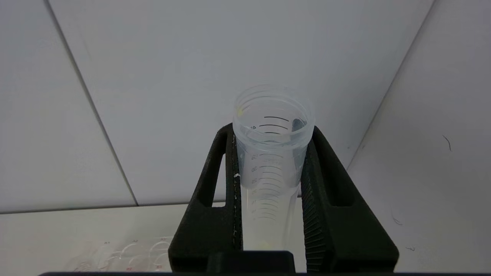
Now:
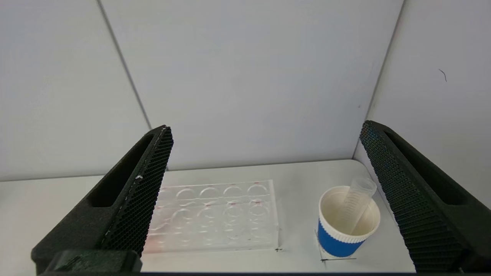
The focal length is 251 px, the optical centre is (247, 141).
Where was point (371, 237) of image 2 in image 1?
out of view
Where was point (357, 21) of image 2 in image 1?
[359, 70]
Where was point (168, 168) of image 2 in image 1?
[138, 204]
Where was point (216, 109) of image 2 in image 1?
[198, 148]
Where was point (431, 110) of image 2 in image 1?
[431, 175]
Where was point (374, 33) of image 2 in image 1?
[374, 83]
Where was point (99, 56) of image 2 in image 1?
[57, 89]
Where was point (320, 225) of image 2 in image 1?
out of view
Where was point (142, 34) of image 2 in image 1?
[115, 68]
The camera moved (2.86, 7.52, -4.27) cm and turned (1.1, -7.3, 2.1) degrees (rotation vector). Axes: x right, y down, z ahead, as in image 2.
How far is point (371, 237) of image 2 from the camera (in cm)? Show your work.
In image 1: out of view, so can't triangulate
Estimated depth ≈ 39.0 cm
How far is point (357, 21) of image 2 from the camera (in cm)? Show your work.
In image 1: (359, 70)
Lens distortion: small
Corrected for the turn = (359, 70) rotated by (-1.1, 7.3, -2.1) degrees = (396, 66)
Shift in y = 66 - 21 = 45 px
Pixels from centre = 66 - 141 = -75 px
Depth = (focal length × move down - pixels from centre × move ahead) / shift = (251 × 7.52 - (-75) × (-4.27)) / 45 = (1887.52 - 320.25) / 45 = 1567.27 / 45 = 34.8 cm
